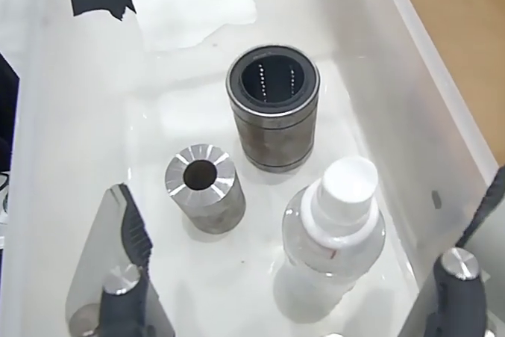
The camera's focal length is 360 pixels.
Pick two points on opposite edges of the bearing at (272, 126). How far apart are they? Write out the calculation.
Real size ≈ 7.8 cm
Edges: (272, 45), (272, 171)
Size in the image = 171 - 45 = 126 px
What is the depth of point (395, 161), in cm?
22.0
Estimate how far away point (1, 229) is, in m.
0.451
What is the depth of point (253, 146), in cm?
21.5
